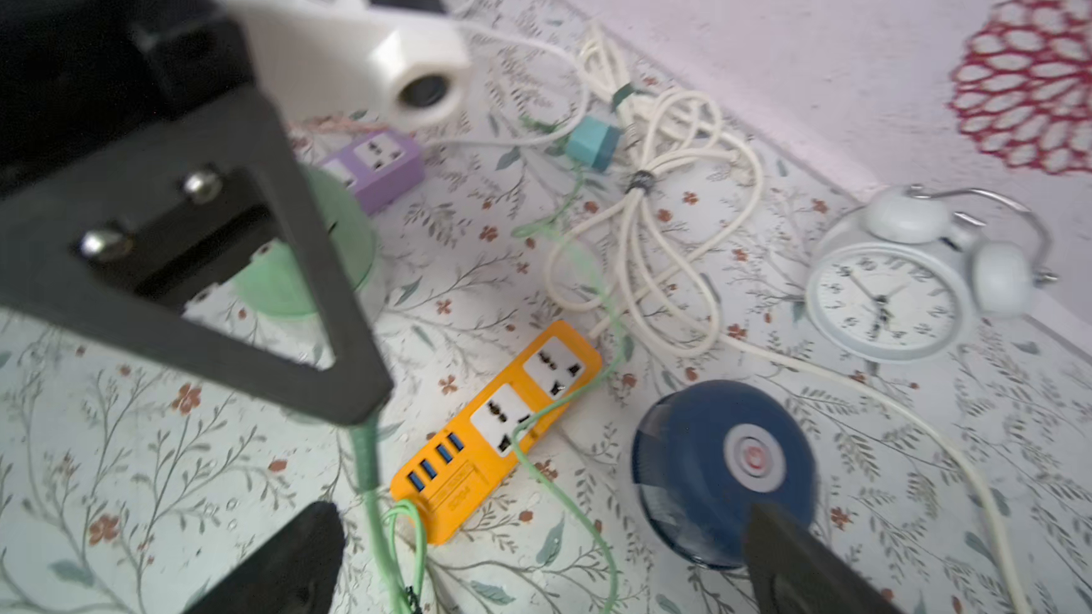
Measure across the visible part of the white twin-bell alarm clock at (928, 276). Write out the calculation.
Real size ≈ 11.3 cm
Edges: (889, 188), (958, 341)
Apparent size = √((958 − 889)² + (341 − 188)²) = 168 px
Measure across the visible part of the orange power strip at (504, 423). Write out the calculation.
Real size ≈ 15.2 cm
Edges: (418, 509), (587, 341)
Apparent size = √((587 − 418)² + (509 − 341)²) = 238 px
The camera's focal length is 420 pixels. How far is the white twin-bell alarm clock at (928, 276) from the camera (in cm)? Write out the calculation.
Distance from the camera = focal length × real size / apparent size = 420 × 11.3 / 168 = 28.2 cm
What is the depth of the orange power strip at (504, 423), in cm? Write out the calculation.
Distance from the camera = focal length × real size / apparent size = 420 × 15.2 / 238 = 26.8 cm
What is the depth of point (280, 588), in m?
0.08
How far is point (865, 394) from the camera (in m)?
0.36
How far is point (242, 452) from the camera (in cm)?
28.4
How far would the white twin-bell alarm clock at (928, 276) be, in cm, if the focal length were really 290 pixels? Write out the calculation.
Distance from the camera = focal length × real size / apparent size = 290 × 11.3 / 168 = 19.5 cm
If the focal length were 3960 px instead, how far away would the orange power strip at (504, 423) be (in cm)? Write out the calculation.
Distance from the camera = focal length × real size / apparent size = 3960 × 15.2 / 238 = 252.9 cm
